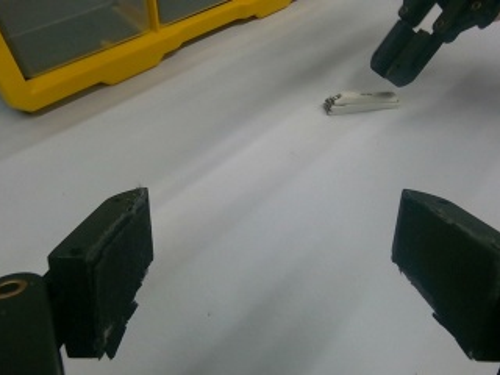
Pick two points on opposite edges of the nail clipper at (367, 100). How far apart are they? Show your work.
Physical size: about 7.2 cm
Edges: (323, 106), (398, 96)
Size in the image = sqrt((398 - 323)^2 + (106 - 96)^2) = 76 px
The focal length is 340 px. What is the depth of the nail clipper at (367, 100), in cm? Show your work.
Depth = focal length * physical size / size in the image = 340 * 7.2 / 76 = 32.2 cm
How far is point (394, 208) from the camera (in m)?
0.25
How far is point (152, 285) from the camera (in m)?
0.20
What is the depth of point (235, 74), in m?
0.32
